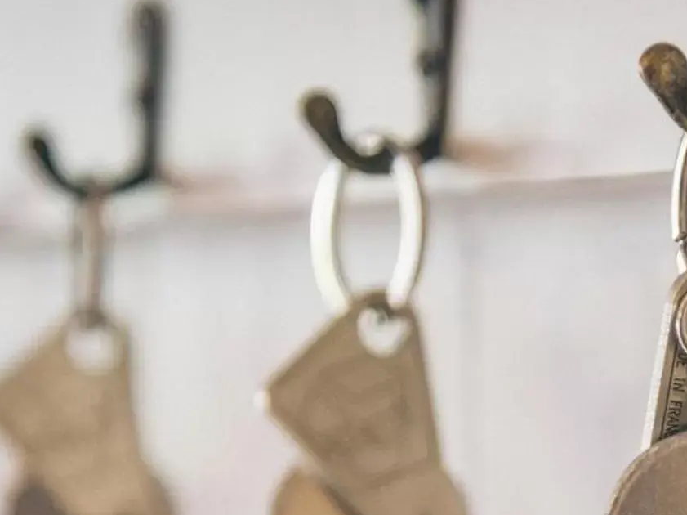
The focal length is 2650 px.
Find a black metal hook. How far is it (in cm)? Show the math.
Position in the image: (144, 102)
Edge pixels: (78, 199), (167, 15)
Span in the image = √((167 - 78)² + (199 - 15)²) = 204 px
Physical span ≈ 3.3 cm
Distance from the camera = focal length · physical span / span in the image = 2650 · 3.3 / 204 = 42.9 cm
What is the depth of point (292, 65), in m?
0.404
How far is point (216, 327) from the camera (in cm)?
45.0
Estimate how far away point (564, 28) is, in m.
0.372
